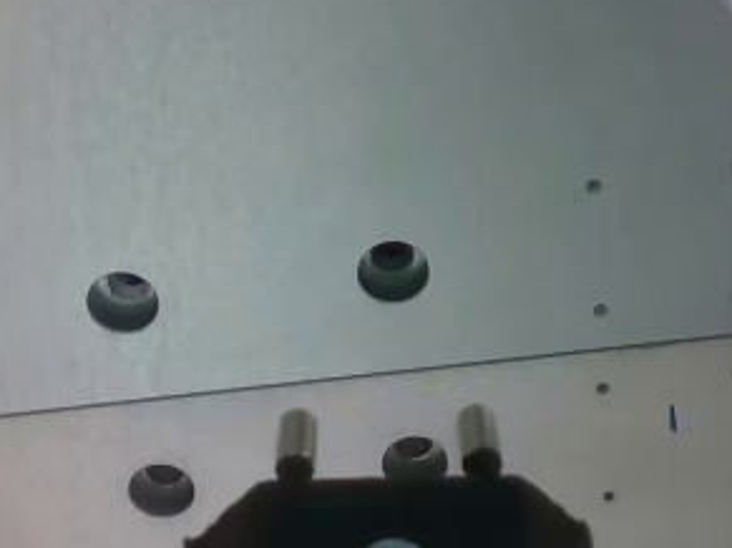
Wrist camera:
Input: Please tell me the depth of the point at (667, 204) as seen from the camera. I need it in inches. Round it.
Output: 15
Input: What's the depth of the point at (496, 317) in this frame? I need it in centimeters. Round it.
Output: 40
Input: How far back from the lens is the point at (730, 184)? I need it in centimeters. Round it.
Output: 38
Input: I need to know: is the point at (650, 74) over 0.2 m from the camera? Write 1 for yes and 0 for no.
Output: 1
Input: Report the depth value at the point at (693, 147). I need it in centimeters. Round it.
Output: 37
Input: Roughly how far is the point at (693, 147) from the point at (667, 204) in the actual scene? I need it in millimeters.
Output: 17
